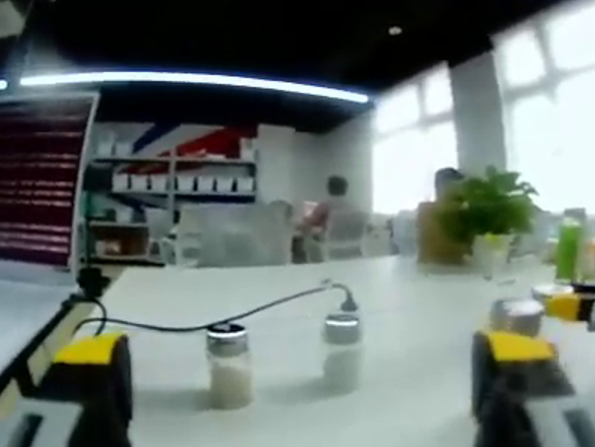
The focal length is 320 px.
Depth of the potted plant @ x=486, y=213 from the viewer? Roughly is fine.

0.9 m or so.

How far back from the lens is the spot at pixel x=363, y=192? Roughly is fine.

Approximately 4.7 m.

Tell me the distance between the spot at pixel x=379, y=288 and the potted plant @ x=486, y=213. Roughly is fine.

~0.5 m

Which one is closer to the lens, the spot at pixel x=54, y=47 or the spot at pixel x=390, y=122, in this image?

The spot at pixel x=54, y=47, it seems.

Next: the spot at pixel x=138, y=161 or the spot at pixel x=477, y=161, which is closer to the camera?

That would be the spot at pixel x=477, y=161.

